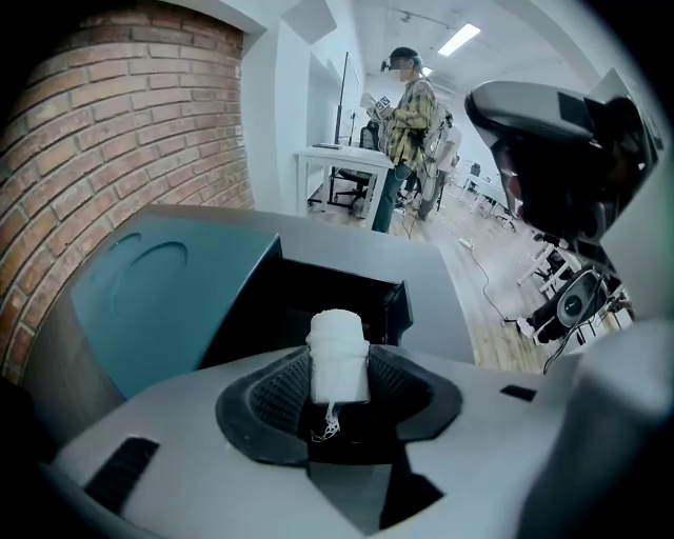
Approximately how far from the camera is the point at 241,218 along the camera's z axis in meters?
0.26

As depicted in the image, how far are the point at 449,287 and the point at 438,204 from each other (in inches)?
116.41

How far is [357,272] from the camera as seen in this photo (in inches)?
8.16

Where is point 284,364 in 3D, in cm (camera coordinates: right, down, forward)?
(-2.6, 4.6, 6.8)

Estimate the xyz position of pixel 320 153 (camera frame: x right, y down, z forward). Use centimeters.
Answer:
(-10.4, -70.1, 83.3)

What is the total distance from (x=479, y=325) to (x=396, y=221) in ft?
4.80

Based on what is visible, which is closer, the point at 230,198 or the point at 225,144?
the point at 225,144

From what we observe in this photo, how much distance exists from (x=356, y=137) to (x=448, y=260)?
102.69 inches

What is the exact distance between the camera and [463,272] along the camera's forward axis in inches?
54.64

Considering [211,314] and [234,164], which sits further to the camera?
[234,164]

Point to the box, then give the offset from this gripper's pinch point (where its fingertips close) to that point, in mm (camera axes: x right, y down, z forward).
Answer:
(299, 299), offset (-50, -20, 59)

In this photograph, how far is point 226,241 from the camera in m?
0.12

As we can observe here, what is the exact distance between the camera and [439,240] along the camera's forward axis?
1.74 meters

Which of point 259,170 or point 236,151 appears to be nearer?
point 236,151

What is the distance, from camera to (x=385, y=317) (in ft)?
0.47

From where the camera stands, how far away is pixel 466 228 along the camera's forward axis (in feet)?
6.93

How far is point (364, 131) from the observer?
1702 millimetres

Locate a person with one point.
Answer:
(405, 115)

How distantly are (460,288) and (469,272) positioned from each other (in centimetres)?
35.1
